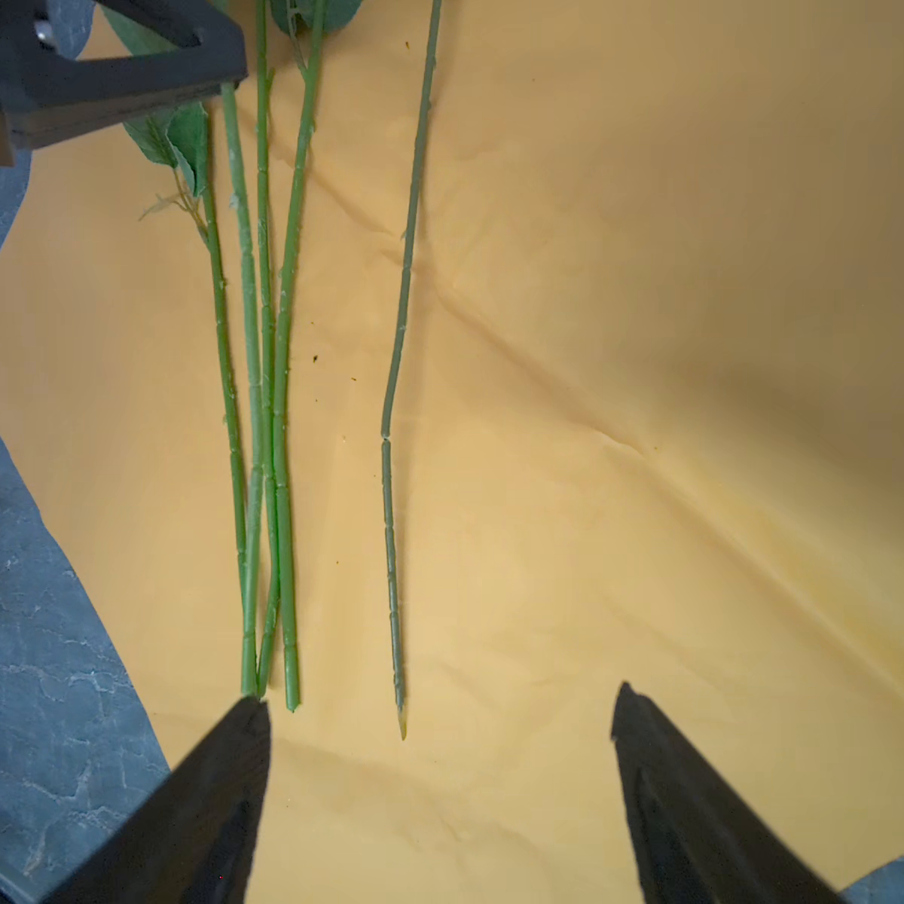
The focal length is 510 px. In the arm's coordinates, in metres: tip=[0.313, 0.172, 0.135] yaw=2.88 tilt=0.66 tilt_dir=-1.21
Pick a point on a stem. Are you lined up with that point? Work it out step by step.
Stem: pixel (421, 133)
Spot straight below the gripper: (559, 586)
Error right in the image ≈ -0.059 m
Error up in the image ≈ 0.189 m
Image right, in the arm's axes = (cos(yaw), sin(yaw)) = (cos(2.88), sin(2.88)) = (-0.966, 0.259)
Image up, in the arm's axes = (-sin(yaw), cos(yaw)) = (-0.259, -0.966)
Move = error right * image right + error up * image up = -0.059 * (-0.966, 0.259) + 0.189 * (-0.259, -0.966) = (0.008, -0.198) m
Target = tip + move = (0.313, 0.172) + (0.008, -0.198) = (0.321, -0.026) m
Length of the move = sqrt(0.008^2 + (-0.198)^2) = 0.198 m
Lined up (within 0.02 m)? 0.198 >= 0.02, so no
